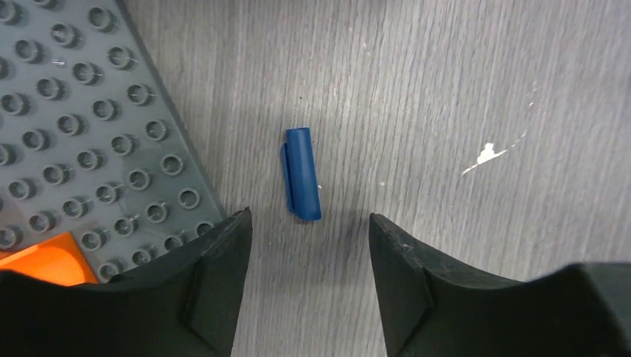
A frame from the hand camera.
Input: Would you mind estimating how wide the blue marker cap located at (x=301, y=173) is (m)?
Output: 0.015 m
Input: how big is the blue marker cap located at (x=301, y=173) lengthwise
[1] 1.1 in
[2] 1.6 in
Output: [2] 1.6 in
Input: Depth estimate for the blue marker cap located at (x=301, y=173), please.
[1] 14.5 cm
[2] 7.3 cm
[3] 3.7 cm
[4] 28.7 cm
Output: [1] 14.5 cm
